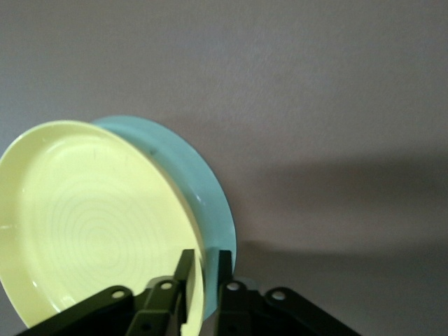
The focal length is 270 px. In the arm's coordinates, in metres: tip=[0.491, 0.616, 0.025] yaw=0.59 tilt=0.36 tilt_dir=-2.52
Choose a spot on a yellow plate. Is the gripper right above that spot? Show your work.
Yellow plate: at (94, 217)
Going straight down, the gripper lands at: (207, 267)
Error right in the image: about -0.097 m
Error up in the image: about 0.019 m
Image right, in the arm's axes = (cos(yaw), sin(yaw)) = (cos(0.59), sin(0.59)) = (0.831, 0.556)
Image up, in the arm's axes = (-sin(yaw), cos(yaw)) = (-0.556, 0.831)
Move = error right * image right + error up * image up = -0.097 * (0.831, 0.556) + 0.019 * (-0.556, 0.831) = (-0.091, -0.038) m
Target = tip + move = (0.491, 0.616) + (-0.091, -0.038) = (0.400, 0.578) m
Length of the move = sqrt((-0.091)^2 + (-0.038)^2) = 0.099 m
Lined up (within 0.02 m)? 0.099 >= 0.02, so no
